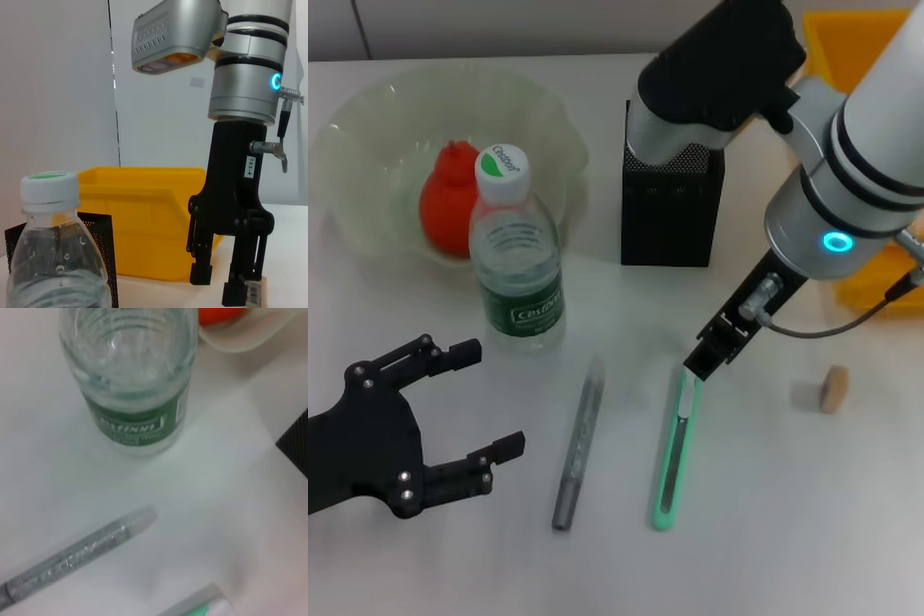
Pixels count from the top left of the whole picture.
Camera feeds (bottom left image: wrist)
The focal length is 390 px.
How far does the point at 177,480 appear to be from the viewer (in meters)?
0.26

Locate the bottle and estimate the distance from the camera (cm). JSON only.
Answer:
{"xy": [129, 372], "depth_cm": 15.6}

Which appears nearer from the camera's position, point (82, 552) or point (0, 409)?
point (82, 552)

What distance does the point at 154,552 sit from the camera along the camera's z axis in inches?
9.56

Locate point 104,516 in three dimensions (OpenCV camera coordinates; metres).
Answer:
(-0.032, 0.035, 0.249)

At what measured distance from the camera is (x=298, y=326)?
0.931ft

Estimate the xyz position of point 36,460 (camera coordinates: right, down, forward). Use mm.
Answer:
(-79, -1, 260)

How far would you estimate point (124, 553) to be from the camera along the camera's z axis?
0.24 m

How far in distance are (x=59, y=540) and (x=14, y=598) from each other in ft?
0.14

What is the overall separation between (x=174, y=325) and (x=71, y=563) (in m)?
0.15

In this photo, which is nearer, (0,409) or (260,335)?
(260,335)

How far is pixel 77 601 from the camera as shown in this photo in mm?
236

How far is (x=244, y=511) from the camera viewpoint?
0.817 feet

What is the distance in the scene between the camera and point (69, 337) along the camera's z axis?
15.2cm

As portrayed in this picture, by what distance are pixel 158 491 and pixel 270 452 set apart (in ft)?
0.26

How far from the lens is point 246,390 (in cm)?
27.1

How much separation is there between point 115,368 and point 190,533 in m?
0.13

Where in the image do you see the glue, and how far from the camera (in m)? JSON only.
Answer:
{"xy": [64, 565], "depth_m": 0.231}
